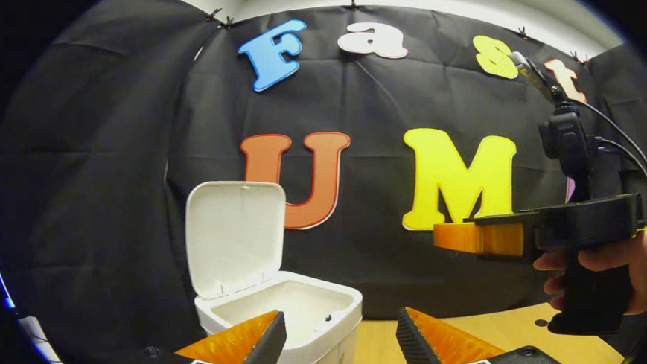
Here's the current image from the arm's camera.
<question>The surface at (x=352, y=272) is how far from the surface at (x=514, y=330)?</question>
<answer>0.563 meters</answer>
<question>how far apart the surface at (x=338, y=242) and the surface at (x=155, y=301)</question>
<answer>0.615 meters</answer>
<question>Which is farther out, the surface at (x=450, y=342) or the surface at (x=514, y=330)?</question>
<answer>The surface at (x=514, y=330)</answer>
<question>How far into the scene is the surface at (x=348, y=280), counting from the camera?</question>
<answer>0.577 meters</answer>
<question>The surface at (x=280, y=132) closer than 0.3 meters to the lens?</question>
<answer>No</answer>
